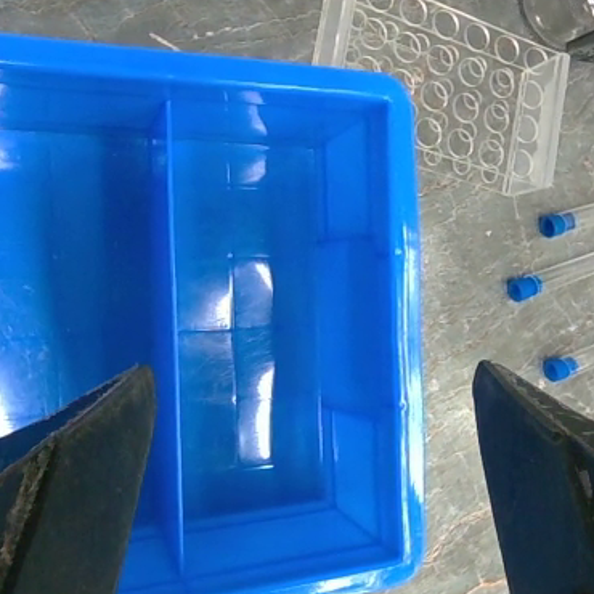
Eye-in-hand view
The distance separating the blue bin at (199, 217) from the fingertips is 16.7cm.
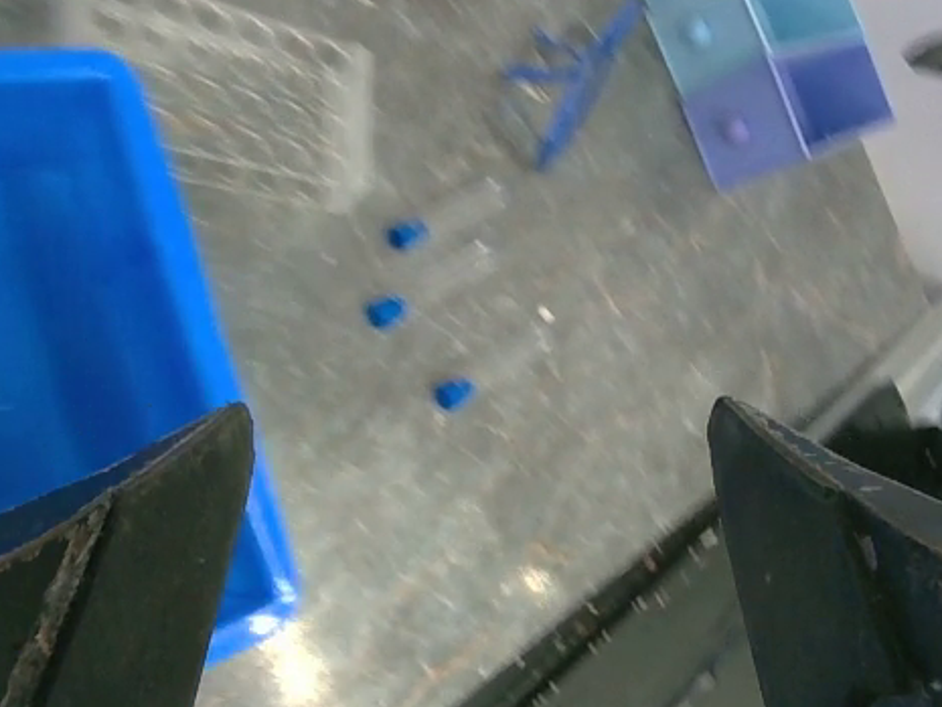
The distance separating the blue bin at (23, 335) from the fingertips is 23.1cm.
